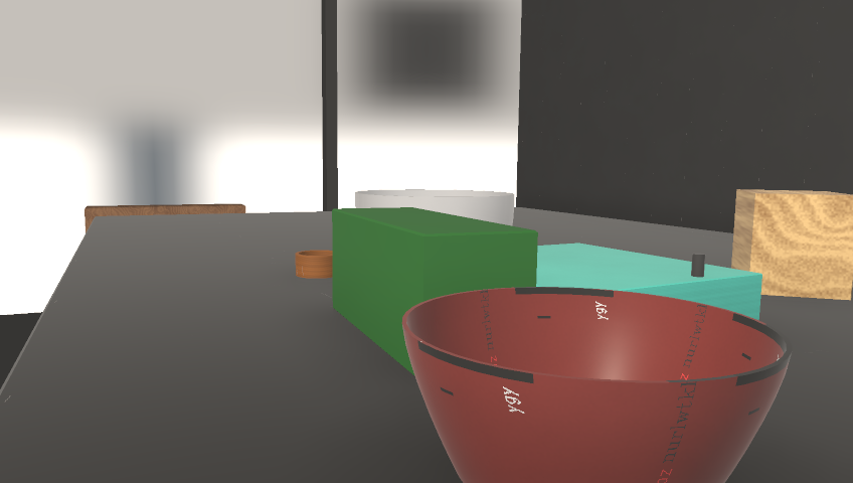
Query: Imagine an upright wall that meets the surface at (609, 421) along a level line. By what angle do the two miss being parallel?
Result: 16 deg
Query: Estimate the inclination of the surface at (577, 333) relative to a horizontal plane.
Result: 71 deg
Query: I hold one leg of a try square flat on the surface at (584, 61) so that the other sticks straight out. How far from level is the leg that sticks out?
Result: 0 deg
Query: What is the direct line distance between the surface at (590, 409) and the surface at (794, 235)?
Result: 32 centimetres
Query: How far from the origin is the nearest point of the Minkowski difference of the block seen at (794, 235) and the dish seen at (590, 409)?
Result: 23 centimetres
